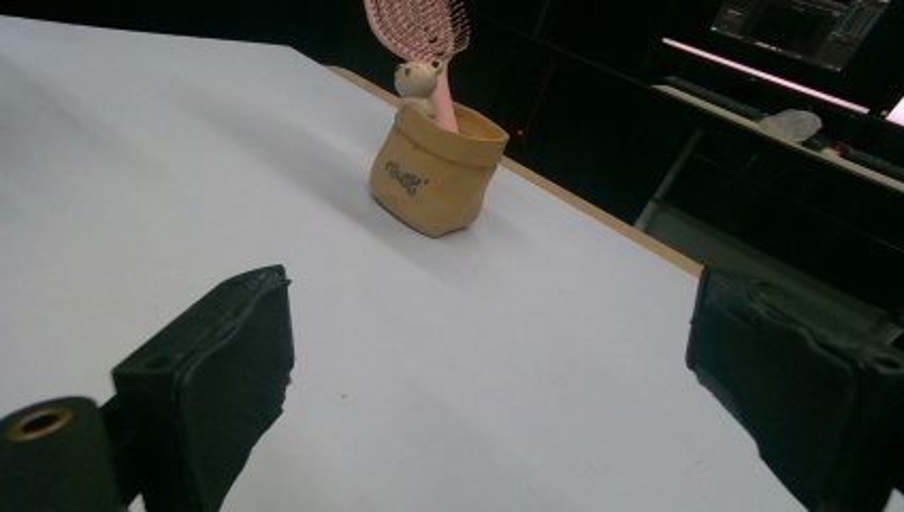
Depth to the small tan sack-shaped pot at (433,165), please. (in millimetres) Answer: 300
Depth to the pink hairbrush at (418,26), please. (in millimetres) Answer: 322
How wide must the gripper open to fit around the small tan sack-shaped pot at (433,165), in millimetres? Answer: 77
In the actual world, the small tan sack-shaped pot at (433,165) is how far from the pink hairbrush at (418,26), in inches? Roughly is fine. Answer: 4
